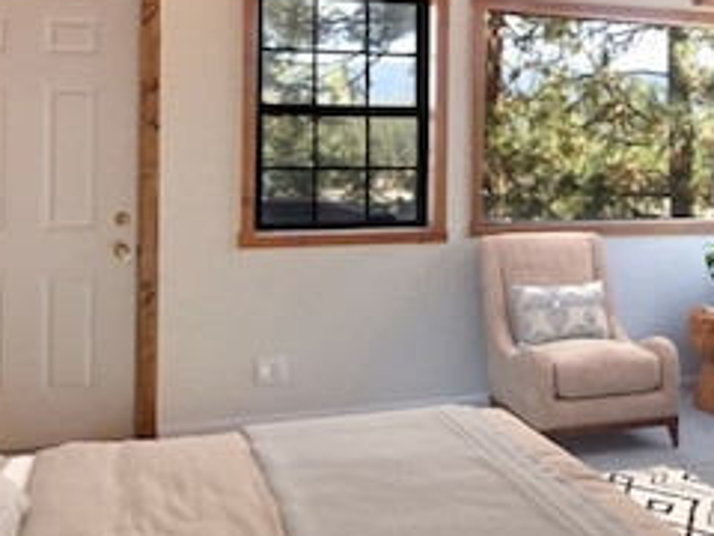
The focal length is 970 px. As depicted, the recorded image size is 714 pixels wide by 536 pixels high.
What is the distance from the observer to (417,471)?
2522mm

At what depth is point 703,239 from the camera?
5.28m

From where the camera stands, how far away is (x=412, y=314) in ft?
16.2

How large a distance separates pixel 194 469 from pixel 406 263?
2.42m

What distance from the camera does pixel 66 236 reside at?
14.9 feet

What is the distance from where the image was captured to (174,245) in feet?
15.1

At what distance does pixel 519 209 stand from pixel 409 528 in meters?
3.25

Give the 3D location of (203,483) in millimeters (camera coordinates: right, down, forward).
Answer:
(-357, 521, 2527)

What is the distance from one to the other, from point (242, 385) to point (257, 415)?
0.53 ft

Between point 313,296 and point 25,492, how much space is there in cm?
240

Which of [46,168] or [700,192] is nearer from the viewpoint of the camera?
[46,168]

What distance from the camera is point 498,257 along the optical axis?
476cm

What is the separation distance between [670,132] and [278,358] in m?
2.50

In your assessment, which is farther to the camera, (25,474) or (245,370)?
(245,370)

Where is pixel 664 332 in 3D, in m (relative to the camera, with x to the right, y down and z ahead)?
(1.72, 0.36, 5.27)

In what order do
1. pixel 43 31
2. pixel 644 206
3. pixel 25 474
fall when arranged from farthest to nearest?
pixel 644 206 → pixel 43 31 → pixel 25 474

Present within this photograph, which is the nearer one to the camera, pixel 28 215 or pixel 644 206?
pixel 28 215

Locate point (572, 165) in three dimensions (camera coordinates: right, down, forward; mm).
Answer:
(1194, -565, 5214)

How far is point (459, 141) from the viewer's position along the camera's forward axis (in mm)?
4895

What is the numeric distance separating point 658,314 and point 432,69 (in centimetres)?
185

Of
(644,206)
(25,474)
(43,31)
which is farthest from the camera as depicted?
(644,206)

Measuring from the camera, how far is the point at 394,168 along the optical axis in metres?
4.91

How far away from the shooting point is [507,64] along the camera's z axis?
5040 millimetres
